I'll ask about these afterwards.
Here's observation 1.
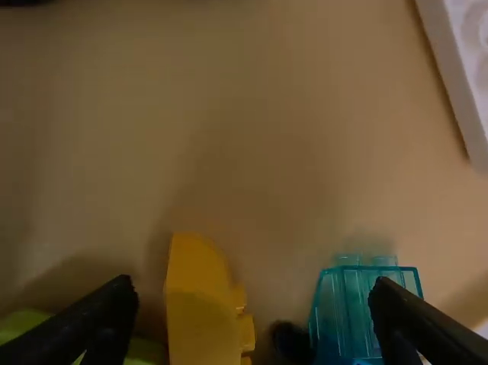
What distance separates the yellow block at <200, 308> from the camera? Depth: 7.6 cm.
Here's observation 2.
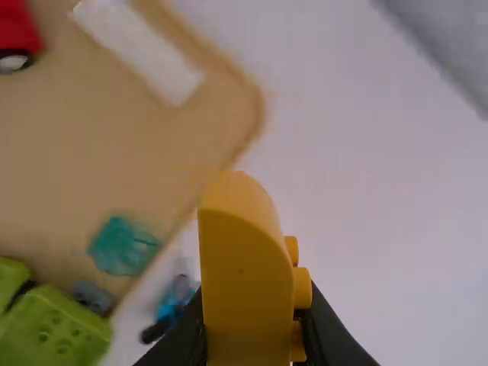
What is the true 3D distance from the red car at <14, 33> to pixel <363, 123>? Close to 25.9 cm.
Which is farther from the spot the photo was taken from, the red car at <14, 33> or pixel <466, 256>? I'd go with pixel <466, 256>.
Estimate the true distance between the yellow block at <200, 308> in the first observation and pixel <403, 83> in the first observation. About 9.6 cm.
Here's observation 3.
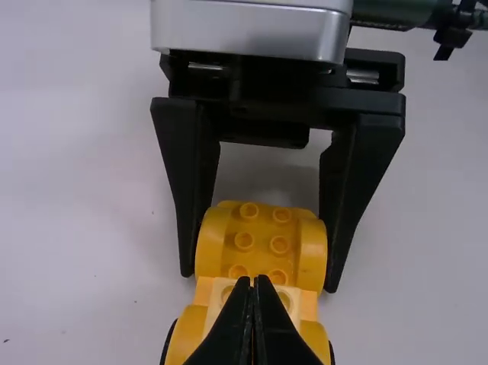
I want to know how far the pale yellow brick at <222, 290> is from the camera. It's 10.4 cm away.
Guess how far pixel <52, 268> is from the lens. About 14.4 cm.
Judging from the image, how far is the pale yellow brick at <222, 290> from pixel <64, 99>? Estimated: 20.4 cm.
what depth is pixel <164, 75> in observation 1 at About 8.9 cm.
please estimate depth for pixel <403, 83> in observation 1 I'd estimate 10.1 cm.
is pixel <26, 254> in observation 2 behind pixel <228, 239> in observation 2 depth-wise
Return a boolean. true
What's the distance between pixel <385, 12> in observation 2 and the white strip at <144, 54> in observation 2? Estimated: 20.3 cm.
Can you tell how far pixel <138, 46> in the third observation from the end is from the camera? Maybe 8.5 cm.
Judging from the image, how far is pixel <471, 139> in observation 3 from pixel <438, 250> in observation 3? approx 10.6 cm
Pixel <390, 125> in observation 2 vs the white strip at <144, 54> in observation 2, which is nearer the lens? That would be the white strip at <144, 54> in observation 2.
